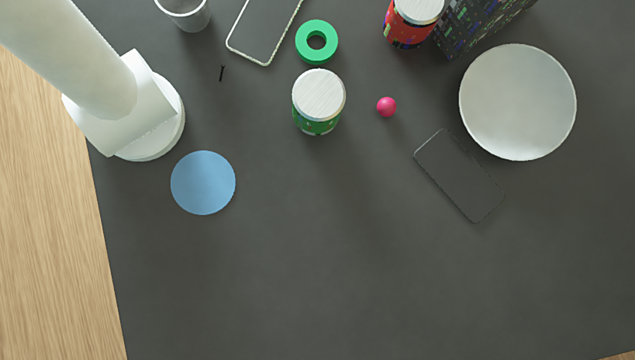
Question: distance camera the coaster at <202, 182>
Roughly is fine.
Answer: 825 mm

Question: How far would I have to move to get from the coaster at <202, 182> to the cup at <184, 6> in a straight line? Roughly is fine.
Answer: 281 mm

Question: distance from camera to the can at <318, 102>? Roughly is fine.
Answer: 738 mm

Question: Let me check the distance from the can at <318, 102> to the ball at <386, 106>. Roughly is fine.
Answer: 135 mm

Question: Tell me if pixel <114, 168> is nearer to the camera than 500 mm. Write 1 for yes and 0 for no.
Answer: 0

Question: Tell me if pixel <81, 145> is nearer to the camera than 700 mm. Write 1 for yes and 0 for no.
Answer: 0

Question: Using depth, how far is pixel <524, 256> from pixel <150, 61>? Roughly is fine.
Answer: 656 mm

